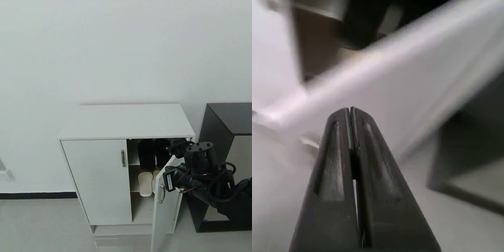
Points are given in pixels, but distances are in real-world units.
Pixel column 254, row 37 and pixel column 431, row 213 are 892 millimetres apart.
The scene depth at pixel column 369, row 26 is 455 millimetres.
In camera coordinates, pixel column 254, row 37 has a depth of 484 millimetres.
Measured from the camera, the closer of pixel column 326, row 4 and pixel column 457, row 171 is pixel column 326, row 4.
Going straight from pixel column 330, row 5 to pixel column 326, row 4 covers 6 millimetres.
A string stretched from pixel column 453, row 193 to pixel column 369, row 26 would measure 802 millimetres.
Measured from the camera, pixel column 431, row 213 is 1077 millimetres away.
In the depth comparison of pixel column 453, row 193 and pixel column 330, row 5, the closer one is pixel column 330, row 5.
